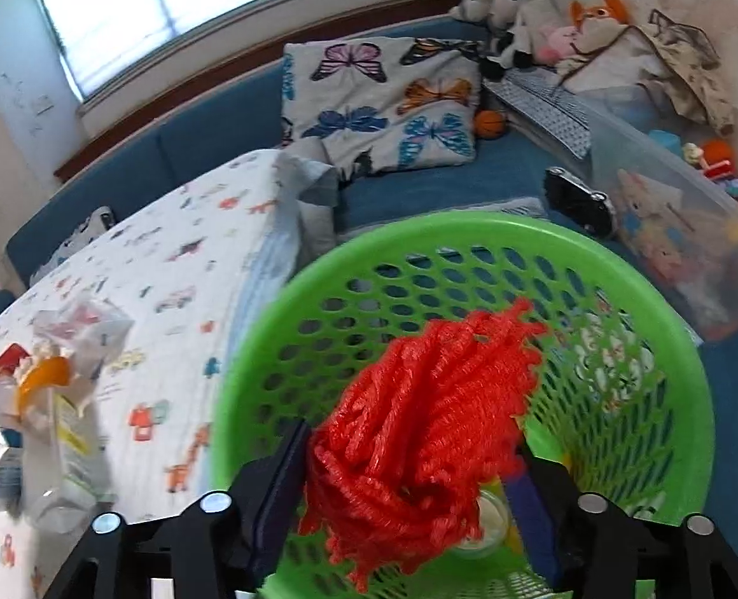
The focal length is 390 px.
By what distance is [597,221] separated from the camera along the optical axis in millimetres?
604

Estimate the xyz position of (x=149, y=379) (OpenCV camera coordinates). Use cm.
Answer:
(-17.2, 5.8, 26.7)

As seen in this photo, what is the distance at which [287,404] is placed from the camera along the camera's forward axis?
251 mm

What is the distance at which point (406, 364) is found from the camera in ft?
0.348

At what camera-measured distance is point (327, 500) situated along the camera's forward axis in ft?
0.318

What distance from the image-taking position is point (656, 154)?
0.375 m

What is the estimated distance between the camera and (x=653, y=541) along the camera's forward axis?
5.4 cm

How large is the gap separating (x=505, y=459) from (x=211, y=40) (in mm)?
2067

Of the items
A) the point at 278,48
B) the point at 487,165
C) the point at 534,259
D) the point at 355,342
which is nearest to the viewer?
the point at 534,259

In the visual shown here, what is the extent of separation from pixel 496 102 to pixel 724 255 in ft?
2.907

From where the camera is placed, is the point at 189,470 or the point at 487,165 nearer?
the point at 189,470

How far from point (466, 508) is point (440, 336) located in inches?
1.95

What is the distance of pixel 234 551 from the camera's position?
6.4 cm

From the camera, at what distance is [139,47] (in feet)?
4.833

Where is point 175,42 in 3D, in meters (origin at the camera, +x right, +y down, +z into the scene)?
(-0.973, -1.273, 1.450)

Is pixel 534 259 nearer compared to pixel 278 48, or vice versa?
pixel 534 259

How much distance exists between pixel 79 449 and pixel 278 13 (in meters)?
1.917
